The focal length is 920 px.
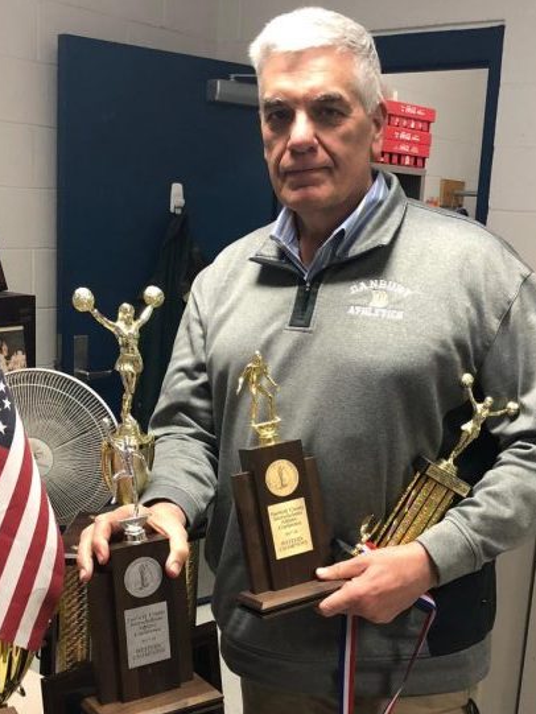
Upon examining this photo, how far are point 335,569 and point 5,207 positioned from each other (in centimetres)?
220

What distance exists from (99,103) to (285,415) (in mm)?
2055

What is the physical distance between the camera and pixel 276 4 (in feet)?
11.5

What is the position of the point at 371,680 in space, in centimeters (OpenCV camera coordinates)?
(15, 47, 131)

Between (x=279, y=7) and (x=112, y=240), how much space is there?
1.11 metres

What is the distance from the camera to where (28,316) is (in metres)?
2.67

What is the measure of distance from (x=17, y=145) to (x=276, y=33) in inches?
73.3

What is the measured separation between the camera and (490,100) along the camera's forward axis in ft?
9.73

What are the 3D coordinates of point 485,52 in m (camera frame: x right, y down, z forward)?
(0.69, -0.96, 2.98)

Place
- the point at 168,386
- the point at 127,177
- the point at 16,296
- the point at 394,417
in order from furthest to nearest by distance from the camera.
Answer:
1. the point at 127,177
2. the point at 16,296
3. the point at 168,386
4. the point at 394,417

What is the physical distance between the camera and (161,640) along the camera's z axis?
1067mm

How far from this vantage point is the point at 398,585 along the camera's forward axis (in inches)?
47.0

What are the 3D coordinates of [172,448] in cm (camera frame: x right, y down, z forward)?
(-15, 15, 147)

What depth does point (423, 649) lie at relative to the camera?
1315 mm

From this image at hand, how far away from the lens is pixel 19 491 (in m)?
1.12

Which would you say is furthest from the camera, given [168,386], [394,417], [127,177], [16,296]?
[127,177]

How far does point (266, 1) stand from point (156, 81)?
1.95ft

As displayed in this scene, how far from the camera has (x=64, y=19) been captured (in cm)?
313

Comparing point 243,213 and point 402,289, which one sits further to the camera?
point 243,213

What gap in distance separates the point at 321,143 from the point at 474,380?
413mm

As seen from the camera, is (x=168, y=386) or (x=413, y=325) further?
(x=168, y=386)

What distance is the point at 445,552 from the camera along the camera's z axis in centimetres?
123

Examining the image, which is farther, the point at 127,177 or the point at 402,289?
the point at 127,177
